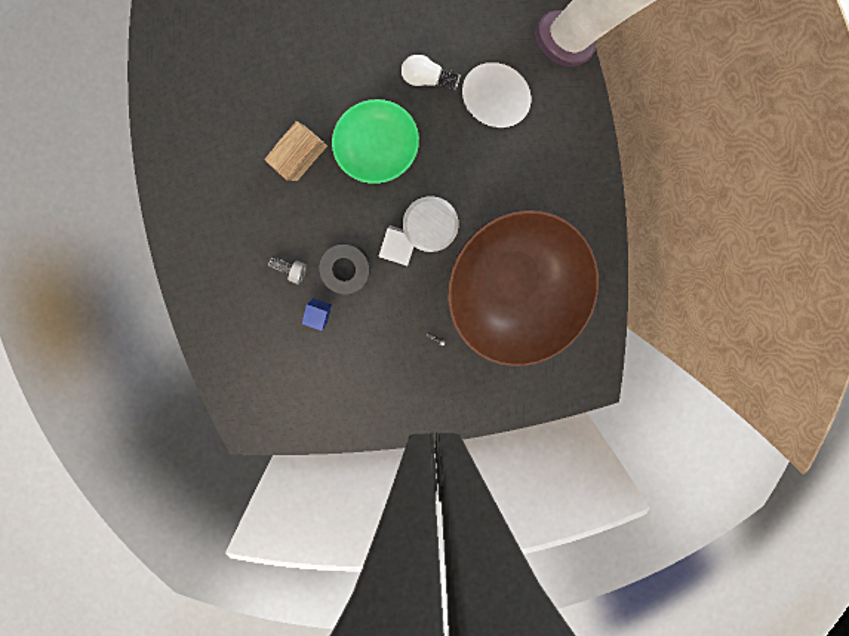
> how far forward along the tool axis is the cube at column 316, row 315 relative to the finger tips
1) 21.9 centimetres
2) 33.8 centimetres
2) 33.8 centimetres
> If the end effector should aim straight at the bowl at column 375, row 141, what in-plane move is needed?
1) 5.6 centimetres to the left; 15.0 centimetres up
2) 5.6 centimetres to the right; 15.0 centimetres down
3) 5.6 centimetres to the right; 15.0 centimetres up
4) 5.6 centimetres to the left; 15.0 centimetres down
1) 5.6 centimetres to the left; 15.0 centimetres up
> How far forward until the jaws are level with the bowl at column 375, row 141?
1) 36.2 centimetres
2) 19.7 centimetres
1) 36.2 centimetres
